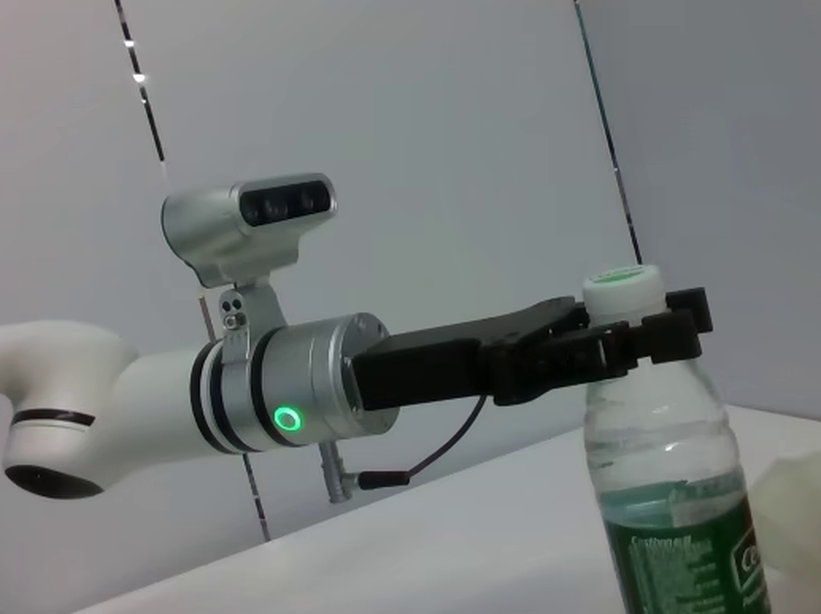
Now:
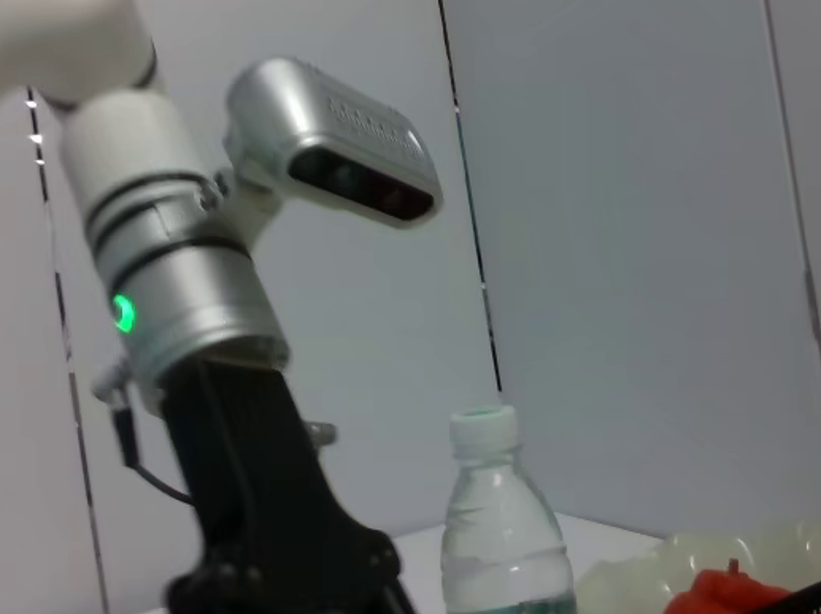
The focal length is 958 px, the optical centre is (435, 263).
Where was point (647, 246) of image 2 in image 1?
[803, 102]
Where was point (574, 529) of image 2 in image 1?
[739, 420]
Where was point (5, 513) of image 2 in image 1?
hidden
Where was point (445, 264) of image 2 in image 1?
[572, 150]
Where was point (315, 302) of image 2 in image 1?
[437, 205]
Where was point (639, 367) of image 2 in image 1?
[802, 240]
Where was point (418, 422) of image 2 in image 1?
hidden
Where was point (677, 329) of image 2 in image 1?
out of view
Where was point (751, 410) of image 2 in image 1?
out of view
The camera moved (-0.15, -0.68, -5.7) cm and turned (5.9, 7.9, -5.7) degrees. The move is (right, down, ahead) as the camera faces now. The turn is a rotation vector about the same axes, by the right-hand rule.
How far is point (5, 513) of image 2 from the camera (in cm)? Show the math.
Same point in image 1: hidden, so can't triangulate
Estimated depth ≈ 80.8 cm
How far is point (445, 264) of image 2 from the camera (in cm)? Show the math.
Same point in image 1: (572, 150)
Lens distortion: small
Corrected for the turn = (572, 150) rotated by (-5.9, -7.9, 5.7) degrees = (444, 257)
Shift in y = 257 - 264 = -7 px, too small to triangulate
Estimated depth ≈ 98.2 cm
